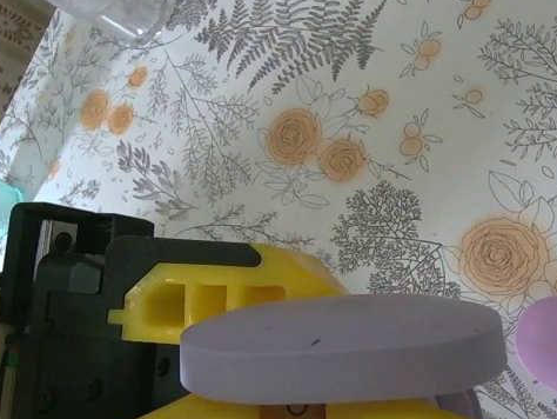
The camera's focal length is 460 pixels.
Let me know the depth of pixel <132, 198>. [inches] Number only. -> 14.6
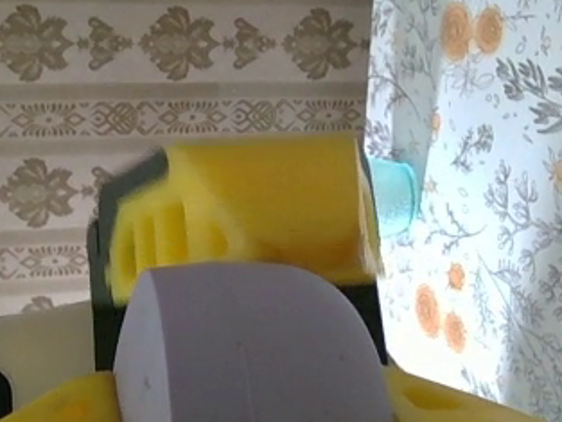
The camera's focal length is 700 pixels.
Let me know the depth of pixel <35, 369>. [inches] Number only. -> 6.6
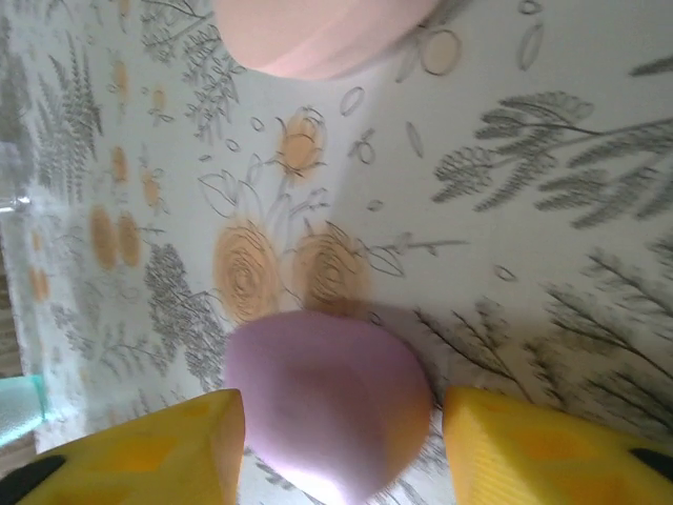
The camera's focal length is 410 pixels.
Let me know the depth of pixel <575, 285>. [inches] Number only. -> 3.0
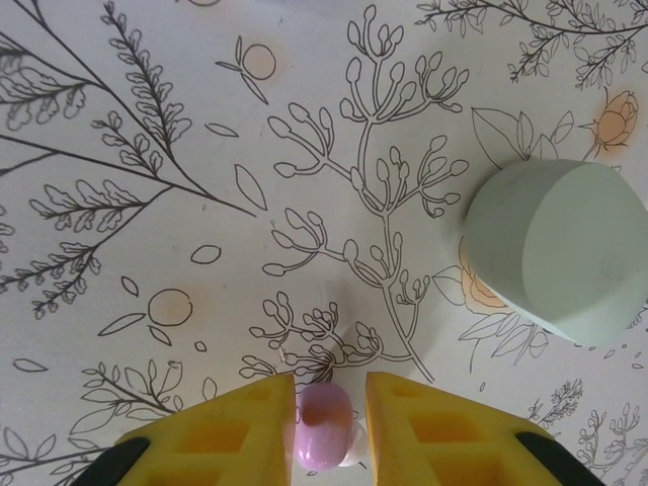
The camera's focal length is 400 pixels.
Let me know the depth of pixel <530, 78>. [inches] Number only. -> 4.3
